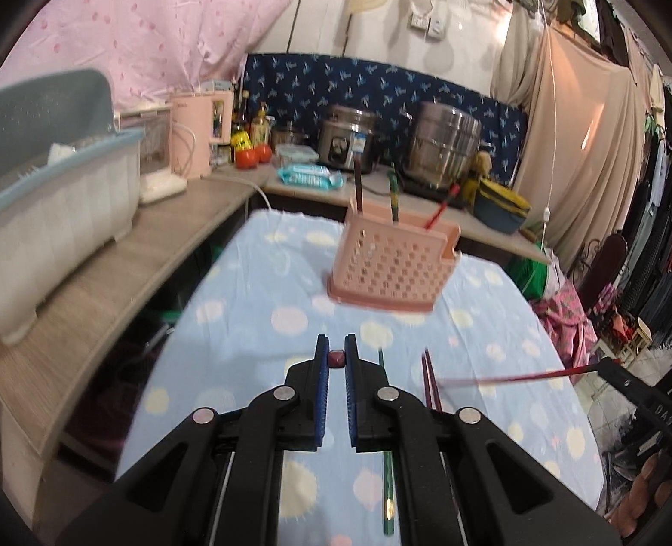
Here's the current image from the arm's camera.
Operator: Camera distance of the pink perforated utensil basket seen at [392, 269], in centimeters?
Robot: 37.7 cm
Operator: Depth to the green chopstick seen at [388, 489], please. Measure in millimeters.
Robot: 193 mm
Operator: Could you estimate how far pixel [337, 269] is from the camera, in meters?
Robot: 0.393 m
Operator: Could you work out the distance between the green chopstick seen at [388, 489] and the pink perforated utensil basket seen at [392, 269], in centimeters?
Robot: 28.7 cm
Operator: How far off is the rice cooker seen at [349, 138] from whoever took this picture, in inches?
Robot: 35.4 in
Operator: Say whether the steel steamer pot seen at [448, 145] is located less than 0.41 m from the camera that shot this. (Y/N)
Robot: N
